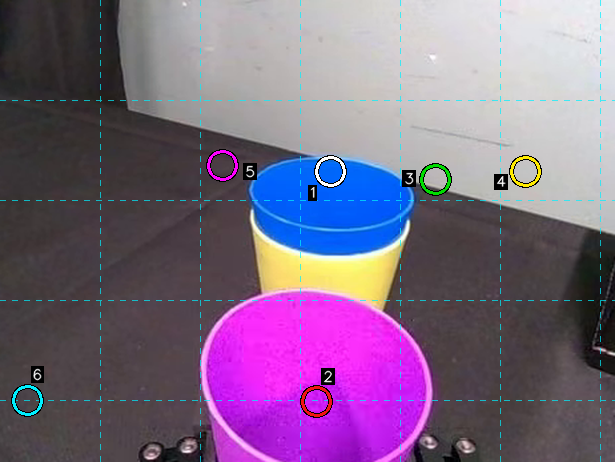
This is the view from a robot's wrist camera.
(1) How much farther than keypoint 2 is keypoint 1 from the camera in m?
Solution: 0.057
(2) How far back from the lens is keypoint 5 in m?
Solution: 0.451
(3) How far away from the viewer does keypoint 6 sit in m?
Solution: 0.223
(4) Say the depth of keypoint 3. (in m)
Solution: 0.704
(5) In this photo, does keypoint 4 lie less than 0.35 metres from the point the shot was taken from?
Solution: No
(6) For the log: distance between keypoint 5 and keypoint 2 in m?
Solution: 0.306
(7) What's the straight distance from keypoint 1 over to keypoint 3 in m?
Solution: 0.496
